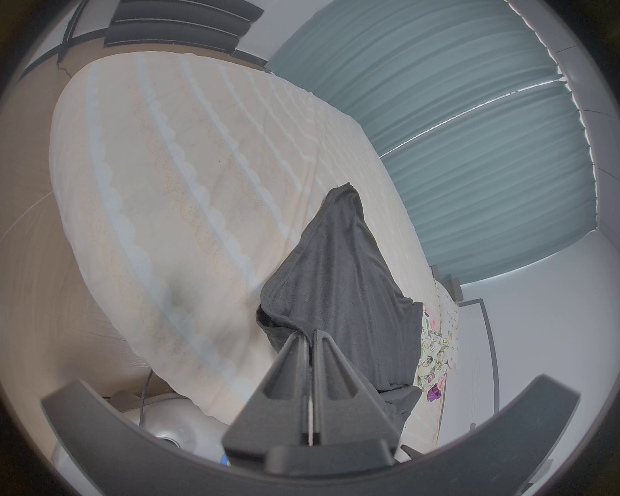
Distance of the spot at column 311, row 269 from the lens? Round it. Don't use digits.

Twenty-two centimetres

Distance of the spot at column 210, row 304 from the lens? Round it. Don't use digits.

Thirteen centimetres

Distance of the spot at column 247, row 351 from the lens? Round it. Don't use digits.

Thirteen centimetres

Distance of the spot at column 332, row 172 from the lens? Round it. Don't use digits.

Thirty-seven centimetres

